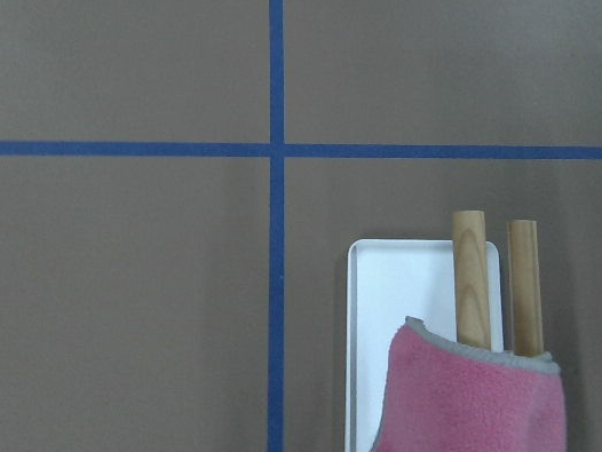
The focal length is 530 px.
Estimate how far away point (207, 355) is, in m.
0.33
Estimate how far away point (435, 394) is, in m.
0.22
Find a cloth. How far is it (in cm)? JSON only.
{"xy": [457, 397], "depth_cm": 21.1}
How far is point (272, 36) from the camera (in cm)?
38.5
